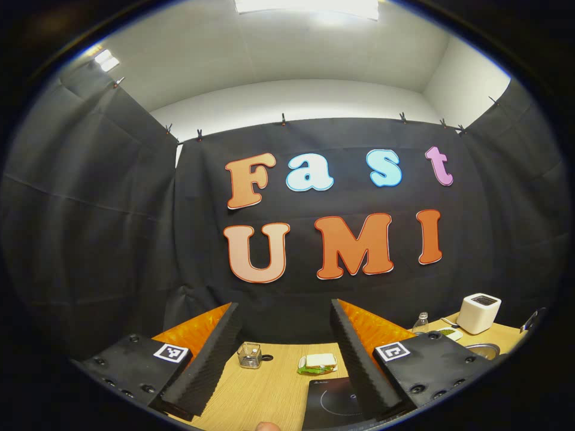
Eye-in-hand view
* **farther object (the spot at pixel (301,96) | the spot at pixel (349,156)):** spot at pixel (301,96)
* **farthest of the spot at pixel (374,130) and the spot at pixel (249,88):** spot at pixel (249,88)
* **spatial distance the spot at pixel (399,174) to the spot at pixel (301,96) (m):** 1.6
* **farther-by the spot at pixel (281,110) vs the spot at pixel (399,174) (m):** 0.8
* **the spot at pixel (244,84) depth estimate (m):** 1.9
